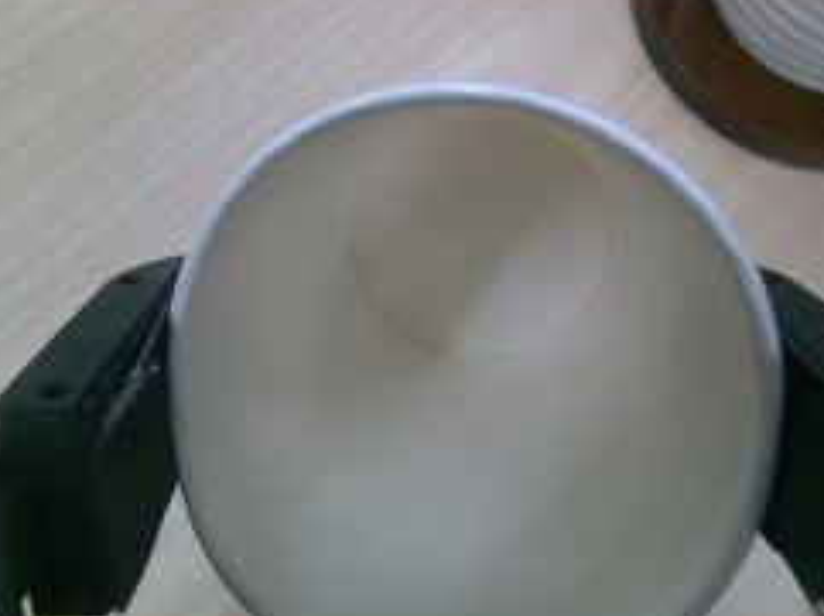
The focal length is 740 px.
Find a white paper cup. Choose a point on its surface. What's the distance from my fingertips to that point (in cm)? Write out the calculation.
Where the fingertips would meet: at (433, 306), depth: about 11.4 cm
White paper cup: at (476, 367), depth: about 13.3 cm
Ahead = object depth - fingertip depth = 13.3 - 11.4 = 1.9 cm
Right of the fingertips: about 0.9 cm
Down from the fingertips: about 1.2 cm
Total distance = sqrt(ahead^2 + right^2 + down^2) = sqrt(1.9^2 + 0.9^2 + 1.2^2) = 2.4 cm
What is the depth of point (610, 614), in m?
0.08
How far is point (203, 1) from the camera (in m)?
0.22
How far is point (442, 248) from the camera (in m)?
0.13
